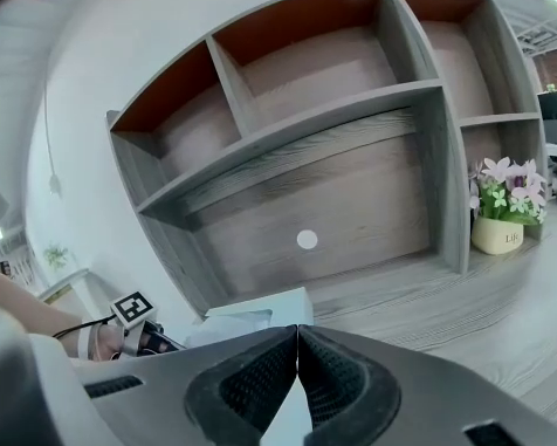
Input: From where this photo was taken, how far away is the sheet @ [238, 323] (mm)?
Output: 326mm.
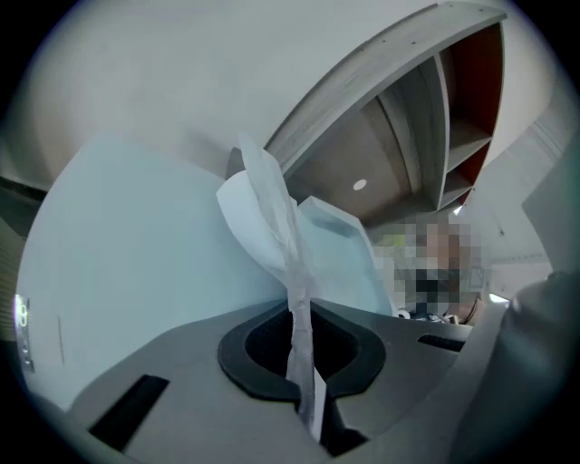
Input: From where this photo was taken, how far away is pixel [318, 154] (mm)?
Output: 308mm.
